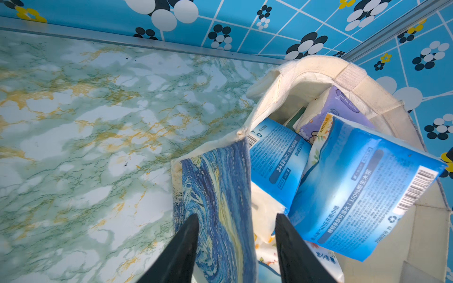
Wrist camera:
### Should the end effector go left or right so it's aligned with the low blue pack at column 274, row 159?
a) left
b) right
b)

### How far forward until the jaws are level with the low blue pack at column 274, row 159?
a) 2.2 inches
b) 1.3 inches
c) 3.6 inches
c)

### From fingertips to the tall blue pack at column 362, row 186, what's the distance?
a) 9.0 inches
b) 5.4 inches
c) 24.6 inches
d) 14.9 inches
b)

